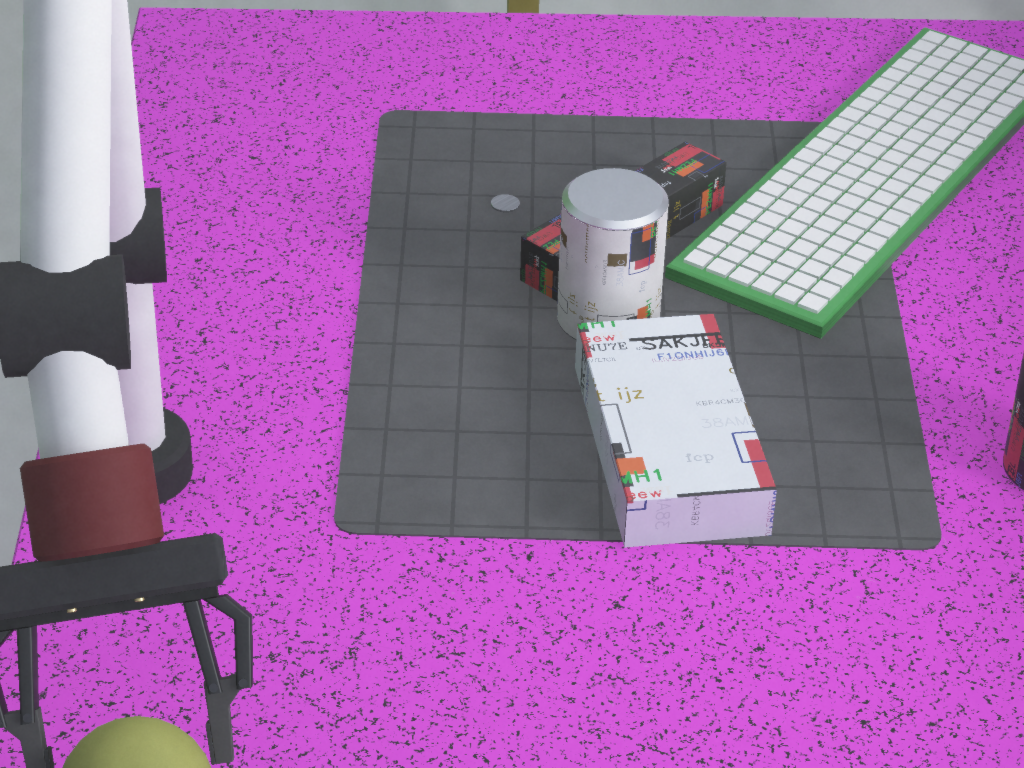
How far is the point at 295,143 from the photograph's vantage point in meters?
1.904

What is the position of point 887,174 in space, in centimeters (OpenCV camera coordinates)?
(29.2, -16.3, 185.4)

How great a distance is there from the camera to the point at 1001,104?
194.3 cm

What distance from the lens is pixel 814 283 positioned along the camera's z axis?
174.1 cm

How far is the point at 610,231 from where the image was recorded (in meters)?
1.630

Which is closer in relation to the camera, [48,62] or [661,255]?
[48,62]

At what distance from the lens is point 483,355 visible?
1688mm

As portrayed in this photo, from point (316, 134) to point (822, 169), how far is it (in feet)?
1.325

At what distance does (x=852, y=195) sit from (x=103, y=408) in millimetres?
802

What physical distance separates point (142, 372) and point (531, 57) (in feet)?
2.074

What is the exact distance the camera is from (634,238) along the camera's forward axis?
1.636 metres

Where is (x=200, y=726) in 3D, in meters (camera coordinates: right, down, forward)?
(-0.183, 0.201, 1.402)

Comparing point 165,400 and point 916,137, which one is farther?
point 916,137

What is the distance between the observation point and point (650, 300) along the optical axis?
1.680 meters

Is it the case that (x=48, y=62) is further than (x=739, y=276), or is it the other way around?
(x=739, y=276)

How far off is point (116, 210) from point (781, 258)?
554 millimetres

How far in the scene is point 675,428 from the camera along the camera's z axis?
1.564 meters
